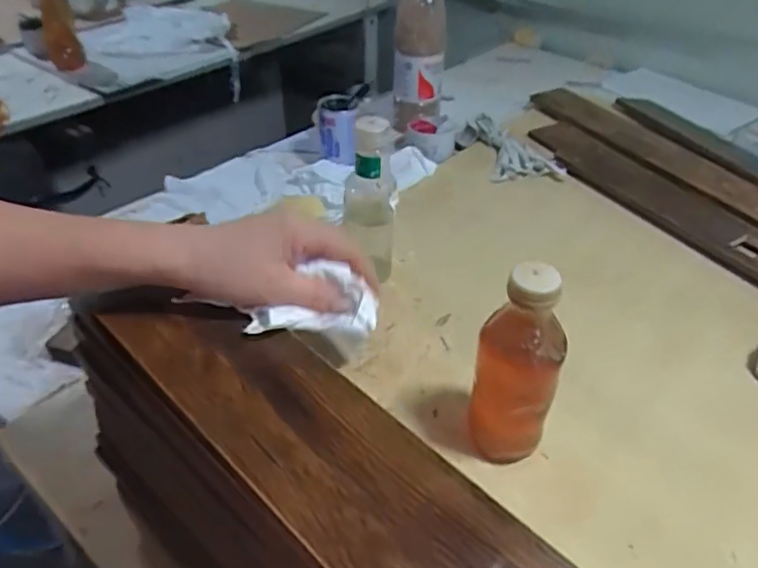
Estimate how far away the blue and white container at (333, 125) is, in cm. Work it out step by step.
Edges: (336, 94), (332, 161)
True size: about 11.0 cm
Size in the image = sqrt((336 - 332)^2 + (161 - 94)^2) = 67 px
Focal length: about 600 px
Depth = focal length * true size / size in the image = 600 * 11.0 / 67 = 98.5 cm
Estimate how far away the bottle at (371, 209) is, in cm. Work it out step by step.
Edges: (392, 128), (378, 280)
True size: about 18.2 cm
Size in the image = sqrt((392 - 378)^2 + (280 - 128)^2) = 153 px
Depth = focal length * true size / size in the image = 600 * 18.2 / 153 = 71.4 cm
